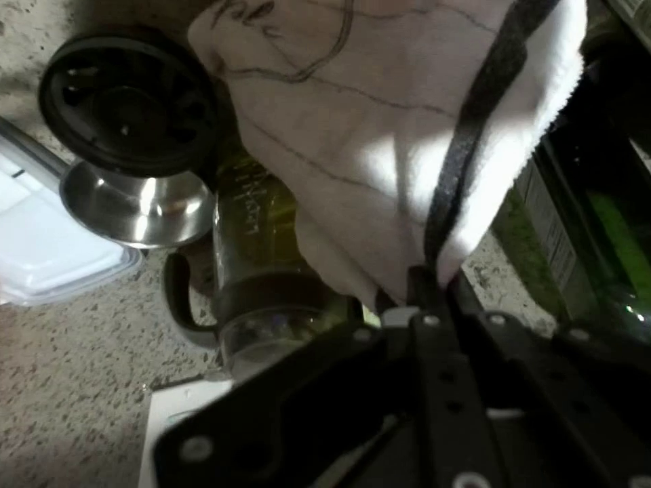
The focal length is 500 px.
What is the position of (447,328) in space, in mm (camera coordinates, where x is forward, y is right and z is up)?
(123, 30, -21)

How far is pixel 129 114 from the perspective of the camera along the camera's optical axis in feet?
0.94

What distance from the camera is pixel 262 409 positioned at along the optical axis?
0.10 m

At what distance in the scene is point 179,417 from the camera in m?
0.36

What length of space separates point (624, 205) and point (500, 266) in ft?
0.30

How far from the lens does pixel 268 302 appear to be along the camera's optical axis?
0.27m

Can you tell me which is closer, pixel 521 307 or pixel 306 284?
pixel 306 284

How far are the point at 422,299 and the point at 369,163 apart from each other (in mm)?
52

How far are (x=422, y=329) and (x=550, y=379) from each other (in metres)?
0.03

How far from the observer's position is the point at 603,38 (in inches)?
13.13

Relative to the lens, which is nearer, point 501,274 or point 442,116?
point 442,116

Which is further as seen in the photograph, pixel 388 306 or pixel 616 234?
pixel 616 234

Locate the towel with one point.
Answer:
(367, 143)

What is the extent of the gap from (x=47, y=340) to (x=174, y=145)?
0.27 m

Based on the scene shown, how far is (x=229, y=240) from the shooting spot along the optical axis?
31.1cm

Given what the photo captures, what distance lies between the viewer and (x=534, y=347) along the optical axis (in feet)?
0.37

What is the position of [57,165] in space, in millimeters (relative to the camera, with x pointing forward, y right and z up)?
(380, -200, 59)

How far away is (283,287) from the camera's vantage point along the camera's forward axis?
274 millimetres
